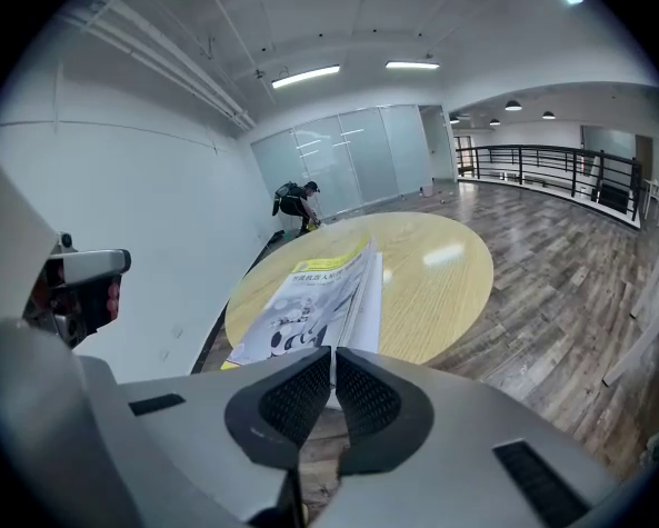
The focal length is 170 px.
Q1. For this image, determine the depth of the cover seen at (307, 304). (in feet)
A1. ~0.8 ft

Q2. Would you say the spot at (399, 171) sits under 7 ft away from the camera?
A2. No

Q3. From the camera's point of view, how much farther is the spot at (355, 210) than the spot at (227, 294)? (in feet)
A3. ~7.7 ft

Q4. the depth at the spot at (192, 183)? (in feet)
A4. ~5.4 ft

